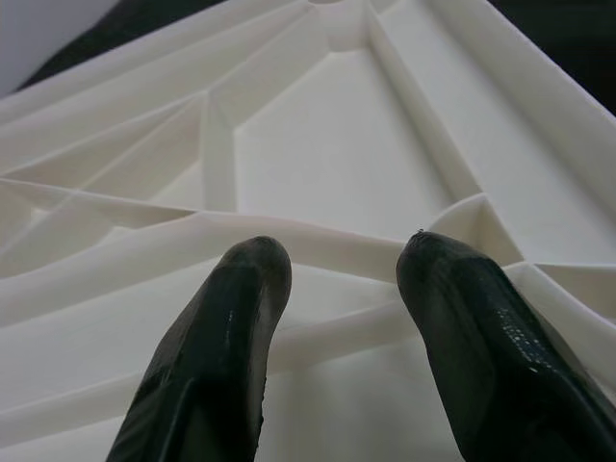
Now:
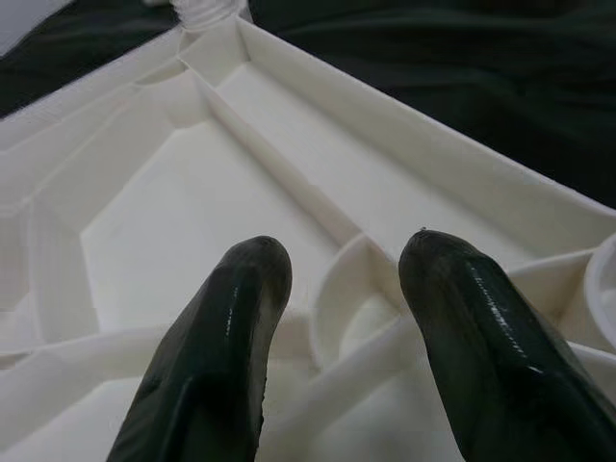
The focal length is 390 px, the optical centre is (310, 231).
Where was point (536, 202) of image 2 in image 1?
out of view
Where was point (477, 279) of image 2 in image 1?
on the gripper
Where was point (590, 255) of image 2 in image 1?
out of view
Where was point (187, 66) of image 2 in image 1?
out of view
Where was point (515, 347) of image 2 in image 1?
on the gripper
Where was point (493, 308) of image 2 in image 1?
on the gripper
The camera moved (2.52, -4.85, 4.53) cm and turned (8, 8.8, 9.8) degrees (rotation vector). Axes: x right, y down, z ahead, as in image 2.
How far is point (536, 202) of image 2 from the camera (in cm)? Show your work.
In image 1: out of view, so can't triangulate
Estimated depth ~ 12.1 cm
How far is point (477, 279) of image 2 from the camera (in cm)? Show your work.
In image 1: it moves with the camera, so can't triangulate
Estimated depth ~ 6.7 cm
